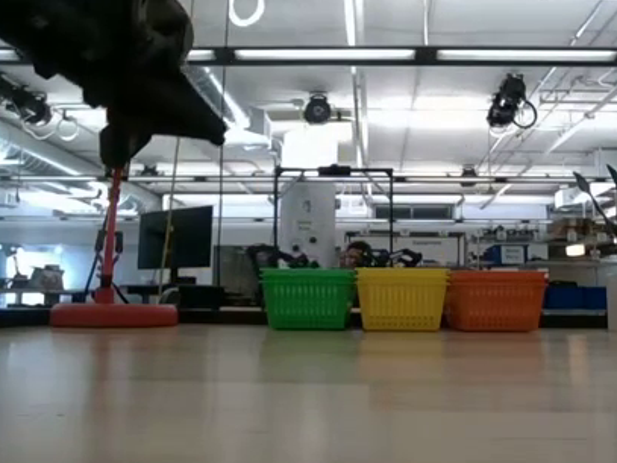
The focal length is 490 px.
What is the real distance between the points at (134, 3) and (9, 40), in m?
0.116
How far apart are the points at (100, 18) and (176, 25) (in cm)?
11.2
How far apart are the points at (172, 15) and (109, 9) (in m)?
0.106
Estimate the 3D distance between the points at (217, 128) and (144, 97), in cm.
5.6
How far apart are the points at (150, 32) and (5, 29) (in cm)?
10.4
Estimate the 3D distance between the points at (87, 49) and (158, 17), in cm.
7.2
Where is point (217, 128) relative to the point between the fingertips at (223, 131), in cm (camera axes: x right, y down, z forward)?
-0.2, 0.0, -0.9
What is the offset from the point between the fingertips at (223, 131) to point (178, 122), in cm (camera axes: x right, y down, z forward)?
-3.4, -0.6, -0.7
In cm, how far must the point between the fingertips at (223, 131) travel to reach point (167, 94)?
5.0
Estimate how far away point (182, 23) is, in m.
0.432
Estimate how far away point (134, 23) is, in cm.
35.2
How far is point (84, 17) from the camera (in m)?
0.367
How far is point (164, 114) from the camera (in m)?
0.398
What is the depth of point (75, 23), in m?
0.363
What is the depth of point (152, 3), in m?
0.409
